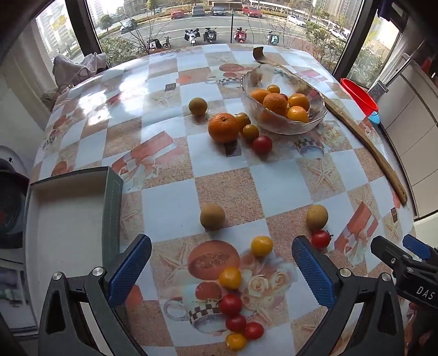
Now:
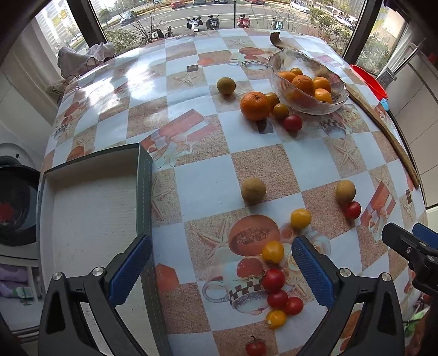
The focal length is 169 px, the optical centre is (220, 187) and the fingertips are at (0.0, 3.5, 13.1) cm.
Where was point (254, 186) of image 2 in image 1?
[211, 213]
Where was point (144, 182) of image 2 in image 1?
[112, 203]
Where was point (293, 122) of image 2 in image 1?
[262, 144]
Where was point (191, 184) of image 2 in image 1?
[155, 208]
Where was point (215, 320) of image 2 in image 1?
[177, 336]
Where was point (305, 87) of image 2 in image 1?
[275, 106]
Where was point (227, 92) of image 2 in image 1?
[198, 113]
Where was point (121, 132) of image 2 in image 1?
[99, 152]
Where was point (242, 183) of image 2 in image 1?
[202, 208]
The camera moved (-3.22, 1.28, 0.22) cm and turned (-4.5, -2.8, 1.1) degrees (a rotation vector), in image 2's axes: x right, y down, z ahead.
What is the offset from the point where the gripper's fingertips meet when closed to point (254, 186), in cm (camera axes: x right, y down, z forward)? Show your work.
Same point in image 1: (211, 213)
Lens distortion: small
Corrected for the turn = (211, 213) rotated by (4.5, 2.8, -1.1) degrees = (220, 200)
Disparity in x = 220 - 254 = -34 px
Pixels from centre = 220 - 220 = 0 px
Depth = (focal length × move right - pixels from centre × move ahead) / disparity = (169 × (-3.22) - 0 × 0.22) / (-34) = (-544.18 - 0) / (-34) = -544.18 / (-34) = 16.0 cm
Right of the camera = (x - centre x) × depth / focal length = (254 - 220) × 16.0 / 169 = 3.2 cm
Down from the camera = (y - centre y) × depth / focal length = (186 - 187) × 16.0 / 169 = -0.1 cm
Offset = (right, down, depth) - fingertips = (3.2, -0.1, 16.0) - (0.0, 3.5, 13.1) = (3.2, -3.6, 2.9) cm
Would closing now pinch that exact spot? no
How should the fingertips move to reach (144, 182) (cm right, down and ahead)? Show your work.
Same point in image 1: (112, 203)
Lens distortion: too large to triangulate
Depth ≈ 16.2 cm
Right of the camera ≈ -7.8 cm
Down from the camera ≈ -0.5 cm
Offset = (right, down, depth) - fingertips = (-7.8, -0.5, 16.2) - (0.0, 3.5, 13.1) = (-7.8, -4.0, 3.1) cm
Would closing now pinch that exact spot? no
